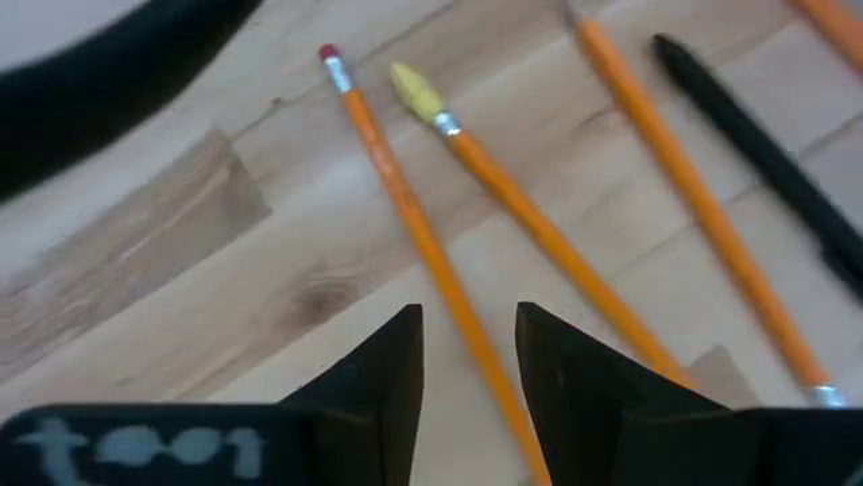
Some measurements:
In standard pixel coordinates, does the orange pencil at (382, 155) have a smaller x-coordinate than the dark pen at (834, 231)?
yes
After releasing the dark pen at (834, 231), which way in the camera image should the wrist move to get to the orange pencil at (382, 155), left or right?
left
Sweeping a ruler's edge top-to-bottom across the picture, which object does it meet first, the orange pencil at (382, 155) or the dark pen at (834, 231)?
the orange pencil
